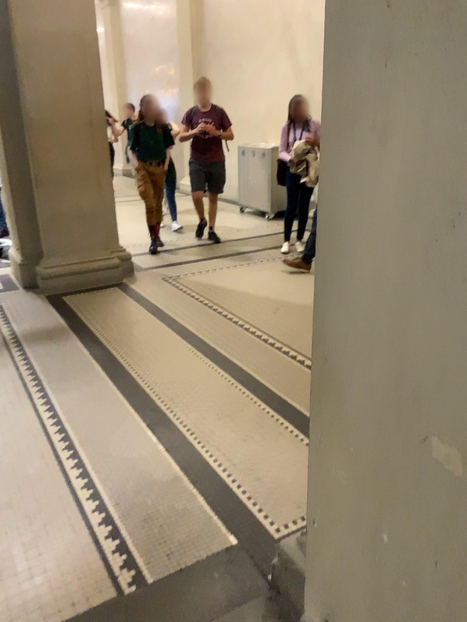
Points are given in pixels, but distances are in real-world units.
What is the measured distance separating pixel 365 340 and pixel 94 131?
13.6 ft

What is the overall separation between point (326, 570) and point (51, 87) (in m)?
4.18

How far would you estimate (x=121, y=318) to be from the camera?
4016 mm

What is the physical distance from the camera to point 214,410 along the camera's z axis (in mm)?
2713

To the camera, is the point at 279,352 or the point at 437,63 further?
the point at 279,352

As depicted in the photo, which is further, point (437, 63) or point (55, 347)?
point (55, 347)

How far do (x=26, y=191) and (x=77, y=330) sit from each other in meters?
1.49

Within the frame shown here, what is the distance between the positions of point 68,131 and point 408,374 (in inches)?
165

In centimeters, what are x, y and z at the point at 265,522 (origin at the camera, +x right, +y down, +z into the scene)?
(12, 80, 196)

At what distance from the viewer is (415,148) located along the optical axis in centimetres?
77

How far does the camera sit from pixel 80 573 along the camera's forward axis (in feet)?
5.77

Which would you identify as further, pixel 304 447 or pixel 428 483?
pixel 304 447

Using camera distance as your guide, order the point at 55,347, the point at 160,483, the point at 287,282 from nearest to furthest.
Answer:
1. the point at 160,483
2. the point at 55,347
3. the point at 287,282

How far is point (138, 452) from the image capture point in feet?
7.84

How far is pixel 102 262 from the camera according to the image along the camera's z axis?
4.82m

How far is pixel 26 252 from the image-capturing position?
4.66 metres

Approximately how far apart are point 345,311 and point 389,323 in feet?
0.34

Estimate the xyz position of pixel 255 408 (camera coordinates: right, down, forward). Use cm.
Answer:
(11, 52, 272)

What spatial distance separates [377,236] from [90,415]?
218 centimetres

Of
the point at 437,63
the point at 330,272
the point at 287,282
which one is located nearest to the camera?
the point at 437,63

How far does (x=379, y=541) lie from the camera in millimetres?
1029

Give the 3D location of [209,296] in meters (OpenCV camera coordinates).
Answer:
(-0.21, -0.11, 4.42)

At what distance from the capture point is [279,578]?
165 cm
